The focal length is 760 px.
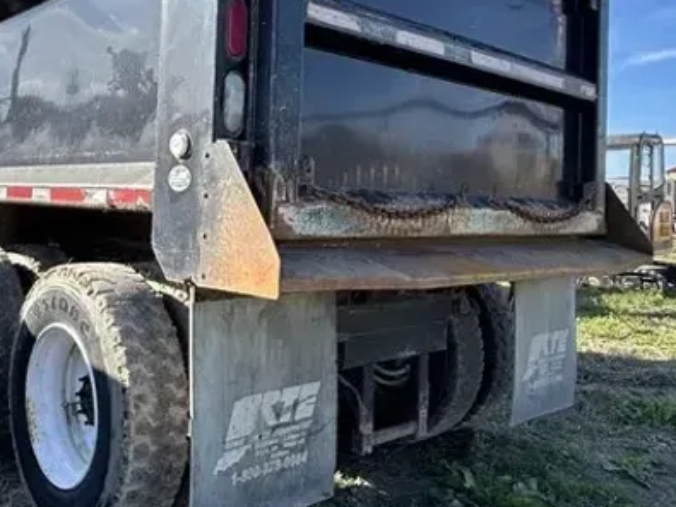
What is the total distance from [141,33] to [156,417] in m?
1.40

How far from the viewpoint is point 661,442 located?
187 inches

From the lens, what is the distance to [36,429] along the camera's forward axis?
3143mm

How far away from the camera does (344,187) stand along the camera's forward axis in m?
2.83

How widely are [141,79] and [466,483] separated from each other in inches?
92.1

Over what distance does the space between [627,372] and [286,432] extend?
4451 mm

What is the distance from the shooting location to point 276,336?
2695 mm

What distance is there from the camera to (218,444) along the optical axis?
2.56 m

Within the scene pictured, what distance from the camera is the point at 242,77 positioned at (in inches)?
93.8

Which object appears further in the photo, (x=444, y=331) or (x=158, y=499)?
(x=444, y=331)

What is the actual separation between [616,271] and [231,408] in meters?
2.12

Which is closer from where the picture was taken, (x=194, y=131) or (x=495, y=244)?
(x=194, y=131)

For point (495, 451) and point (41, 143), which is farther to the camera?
point (495, 451)

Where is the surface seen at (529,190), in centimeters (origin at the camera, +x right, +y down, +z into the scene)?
(94, -32, 385)

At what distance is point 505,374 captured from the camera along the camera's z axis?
13.5ft

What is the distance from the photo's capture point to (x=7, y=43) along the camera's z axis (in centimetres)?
379

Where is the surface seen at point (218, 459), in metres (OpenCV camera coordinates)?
(-0.40, 0.68, 2.56)

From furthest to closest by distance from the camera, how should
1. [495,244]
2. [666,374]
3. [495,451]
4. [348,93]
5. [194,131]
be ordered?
[666,374], [495,451], [495,244], [348,93], [194,131]

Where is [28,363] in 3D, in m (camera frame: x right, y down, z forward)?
(-1.31, 0.47, 3.18)

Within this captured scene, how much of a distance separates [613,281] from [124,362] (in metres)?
11.4

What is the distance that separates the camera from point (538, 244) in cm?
368

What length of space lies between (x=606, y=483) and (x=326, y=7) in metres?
2.77

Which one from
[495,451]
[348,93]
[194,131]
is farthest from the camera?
[495,451]
